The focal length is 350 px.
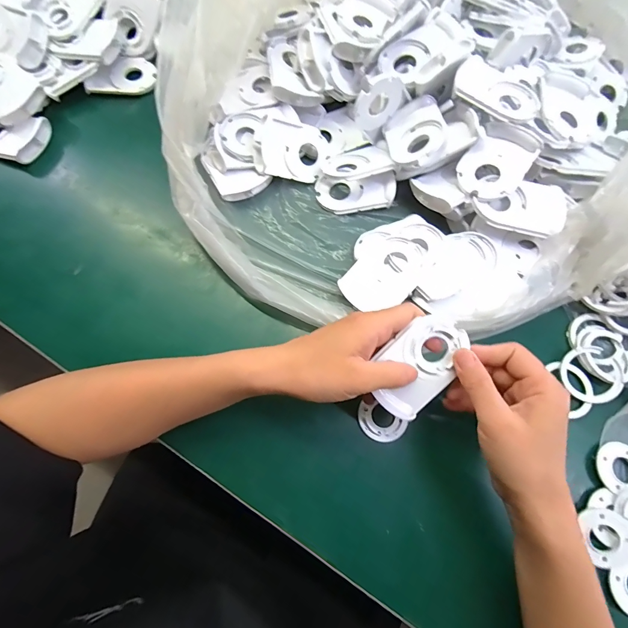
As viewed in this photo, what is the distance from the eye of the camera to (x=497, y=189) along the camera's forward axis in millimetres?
329

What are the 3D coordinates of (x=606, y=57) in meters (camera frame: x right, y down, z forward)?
(0.384, -0.337, 0.453)

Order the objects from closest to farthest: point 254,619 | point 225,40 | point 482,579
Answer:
point 254,619, point 482,579, point 225,40

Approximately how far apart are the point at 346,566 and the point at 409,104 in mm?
439

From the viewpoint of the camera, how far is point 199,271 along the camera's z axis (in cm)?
35.1

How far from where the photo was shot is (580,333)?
0.341 metres

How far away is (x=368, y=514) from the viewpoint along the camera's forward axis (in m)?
0.286

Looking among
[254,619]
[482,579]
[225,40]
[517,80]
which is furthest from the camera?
[517,80]

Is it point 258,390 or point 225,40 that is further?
point 225,40

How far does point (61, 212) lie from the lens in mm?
359

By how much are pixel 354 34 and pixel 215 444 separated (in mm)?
432

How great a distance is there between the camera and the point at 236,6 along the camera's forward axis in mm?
318

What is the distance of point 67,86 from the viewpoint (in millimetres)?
396

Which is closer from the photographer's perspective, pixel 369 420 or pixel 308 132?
pixel 369 420

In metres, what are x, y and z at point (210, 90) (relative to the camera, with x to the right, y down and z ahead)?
(-0.098, -0.211, 0.326)

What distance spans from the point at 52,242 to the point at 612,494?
569 mm

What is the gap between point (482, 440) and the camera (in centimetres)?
24.4

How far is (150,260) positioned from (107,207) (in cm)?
8.3

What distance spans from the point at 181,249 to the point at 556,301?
1.227ft

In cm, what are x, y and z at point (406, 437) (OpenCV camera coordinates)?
(8.6, 11.4, 32.0)

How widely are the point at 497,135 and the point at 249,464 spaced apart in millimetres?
391

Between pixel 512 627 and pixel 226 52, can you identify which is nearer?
pixel 512 627

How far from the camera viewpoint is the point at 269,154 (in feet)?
1.183
